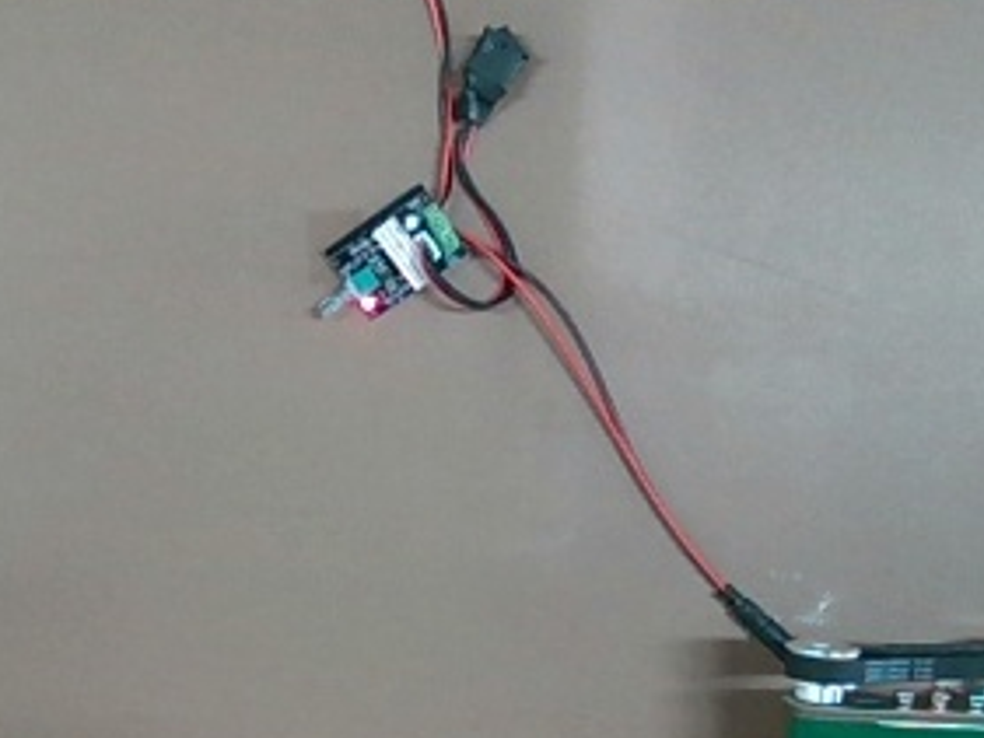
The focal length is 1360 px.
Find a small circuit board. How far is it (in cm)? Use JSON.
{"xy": [386, 260], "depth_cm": 55.8}
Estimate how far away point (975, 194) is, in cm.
56.8
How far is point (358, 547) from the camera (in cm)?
58.0
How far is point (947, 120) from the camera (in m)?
0.565
